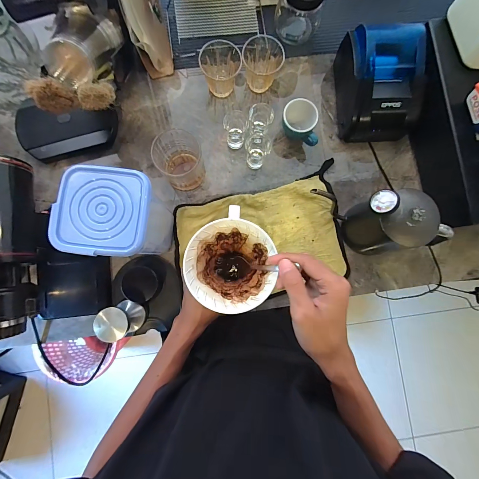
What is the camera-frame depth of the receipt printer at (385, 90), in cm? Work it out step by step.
Opposite edges: (379, 24), (379, 142)
Real size across the view ~ 22.0 cm
Size in the image = 142 - 24 = 118 px
Focal length ~ 260 px
Distance from the camera = focal length * real size / size in the image = 260 * 22.0 / 118 = 48.5 cm
